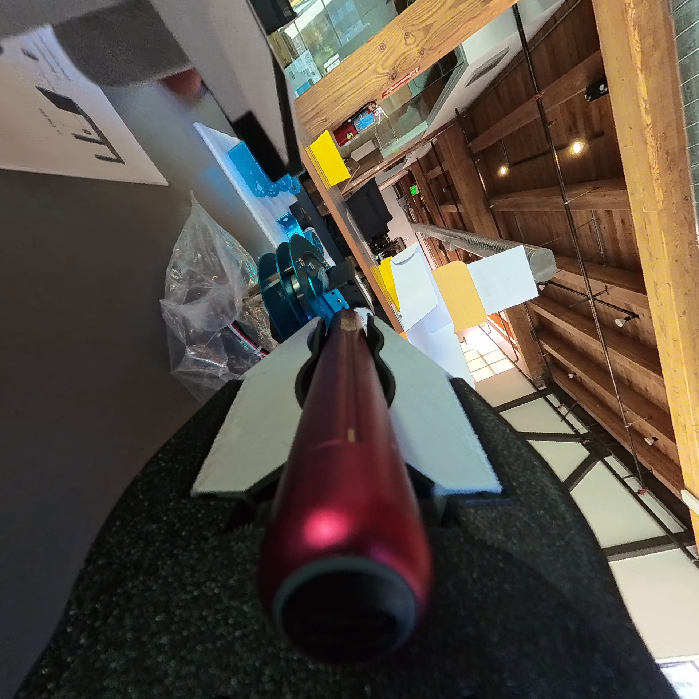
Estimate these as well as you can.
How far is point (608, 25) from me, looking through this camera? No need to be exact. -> 2.0 meters.
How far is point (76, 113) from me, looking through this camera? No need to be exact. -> 0.2 meters.
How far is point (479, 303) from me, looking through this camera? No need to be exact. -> 1.4 meters.
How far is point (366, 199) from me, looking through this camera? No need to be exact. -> 2.2 meters.
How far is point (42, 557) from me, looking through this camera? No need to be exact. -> 0.1 meters.
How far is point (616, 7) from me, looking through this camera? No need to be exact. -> 1.9 meters.
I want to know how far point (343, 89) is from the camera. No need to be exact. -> 2.1 meters.
